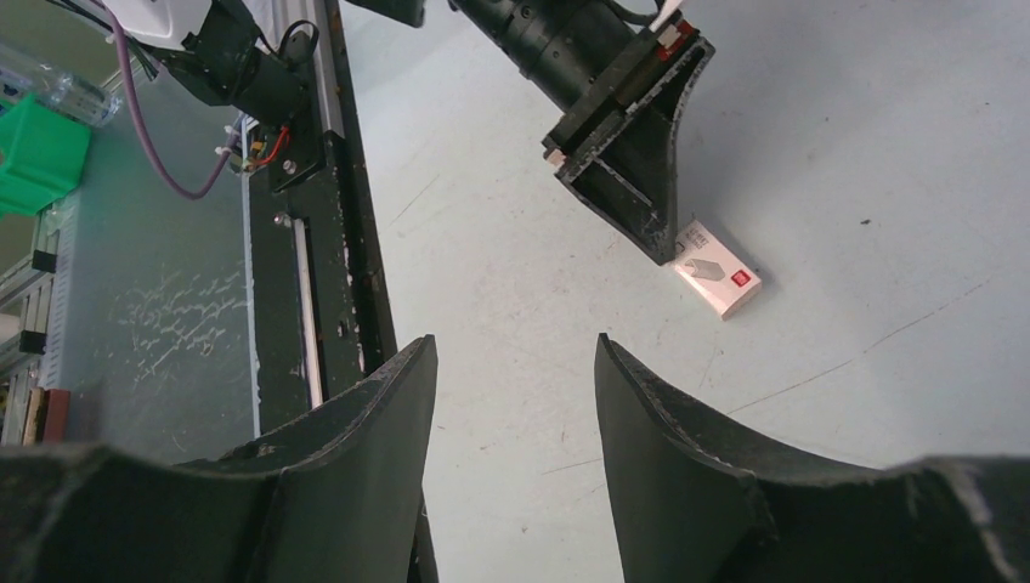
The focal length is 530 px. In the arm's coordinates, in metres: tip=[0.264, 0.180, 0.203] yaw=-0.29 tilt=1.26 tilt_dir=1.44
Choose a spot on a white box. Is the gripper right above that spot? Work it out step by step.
White box: at (717, 273)
Spot straight below the gripper: (655, 415)
Gap right in the image ≈ 0.046 m
Gap up in the image ≈ 0.075 m
Image right, in the arm's axes = (cos(yaw), sin(yaw)) = (cos(-0.29), sin(-0.29)) = (0.958, -0.286)
Image up, in the arm's axes = (-sin(yaw), cos(yaw)) = (0.286, 0.958)
Move = gap right × image right + gap up × image up = 0.046 × (0.958, -0.286) + 0.075 × (0.286, 0.958) = (0.066, 0.059) m
Target = tip + move = (0.264, 0.180) + (0.066, 0.059) = (0.330, 0.239) m
Distance to move = √(0.066² + 0.059²) = 0.089 m
Lined up (within 0.02 m)? 0.089 ≥ 0.02, so no
